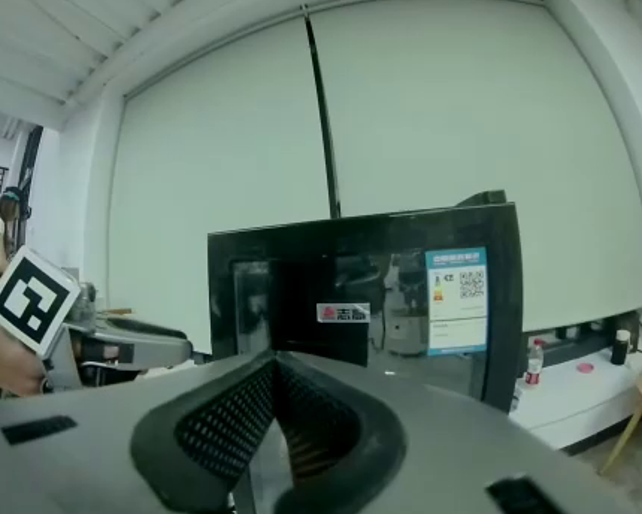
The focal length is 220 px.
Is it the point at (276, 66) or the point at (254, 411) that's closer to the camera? The point at (254, 411)
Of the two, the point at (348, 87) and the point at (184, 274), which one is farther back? The point at (184, 274)
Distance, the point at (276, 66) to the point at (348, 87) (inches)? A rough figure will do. Approximately 18 in
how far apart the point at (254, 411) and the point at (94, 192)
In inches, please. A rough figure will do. Approximately 79 in
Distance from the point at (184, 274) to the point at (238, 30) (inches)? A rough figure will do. Approximately 64 in
